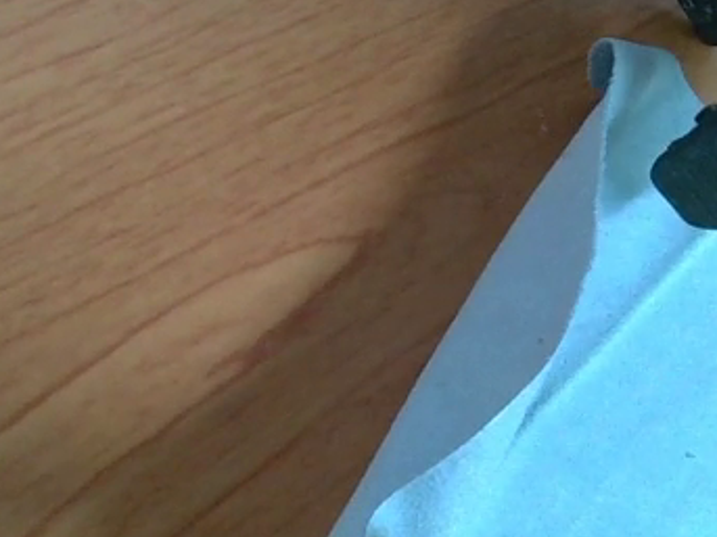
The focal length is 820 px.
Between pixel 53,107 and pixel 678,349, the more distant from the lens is pixel 678,349.
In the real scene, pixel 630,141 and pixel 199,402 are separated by 9 cm, point to point.
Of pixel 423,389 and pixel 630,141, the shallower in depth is pixel 423,389.
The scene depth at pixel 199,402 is 11 cm.
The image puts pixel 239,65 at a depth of 13 cm.
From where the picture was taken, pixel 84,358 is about 11 cm away.
